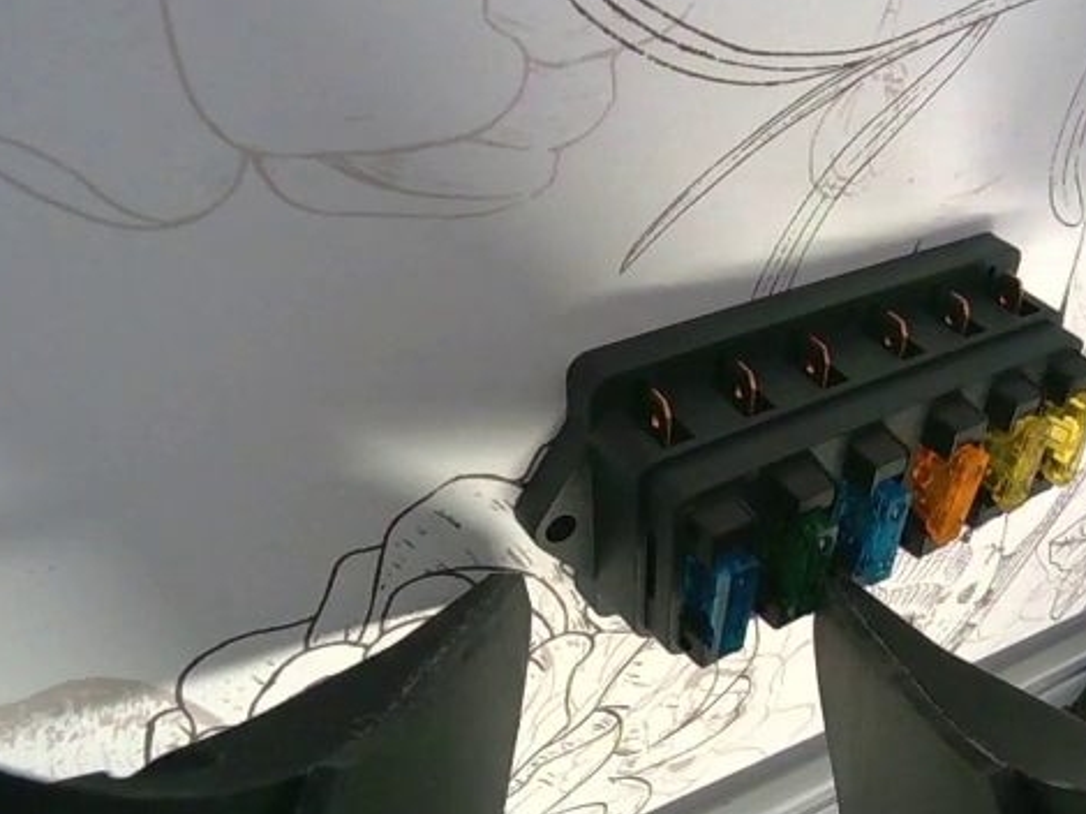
> Is the fuse box at pixel (x=756, y=452) small enough across to fit a 100 millimetres opening?
1. No 2. Yes
2
> what length is the fuse box at pixel (x=756, y=452)
1. 440 millimetres 2. 267 millimetres 3. 162 millimetres 4. 99 millimetres
4
> checking depth order, the fuse box at pixel (x=756, y=452) or the small yellow fuse at pixel (x=1017, y=447) nearer the camera?
1. the fuse box 2. the small yellow fuse
1
